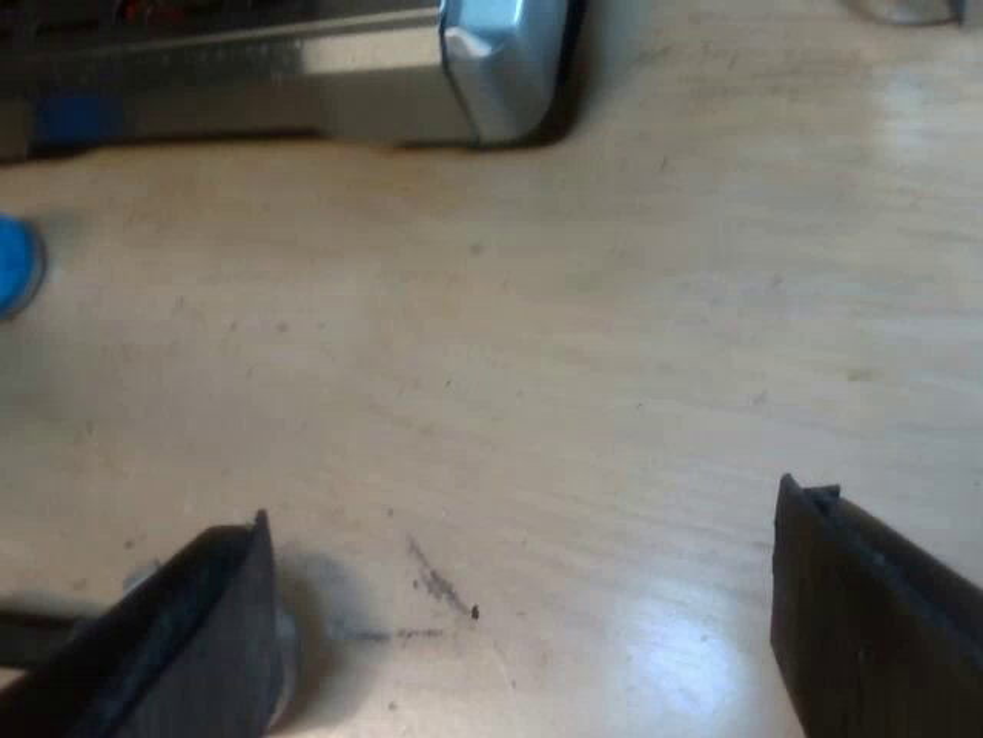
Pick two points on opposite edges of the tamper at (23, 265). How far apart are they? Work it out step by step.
True size ≈ 3.9 cm
Edges: (23, 220), (23, 308)
Size in the image = 308 - 220 = 88 px
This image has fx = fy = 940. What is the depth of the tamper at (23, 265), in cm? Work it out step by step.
Distance from the camera = focal length × true size / size in the image = 940 × 3.9 / 88 = 41.7 cm
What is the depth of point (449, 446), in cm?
32.0
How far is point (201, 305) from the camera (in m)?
0.38
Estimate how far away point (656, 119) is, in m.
0.32
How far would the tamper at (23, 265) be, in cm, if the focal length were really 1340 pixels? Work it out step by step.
Distance from the camera = focal length × true size / size in the image = 1340 × 3.9 / 88 = 59.4 cm
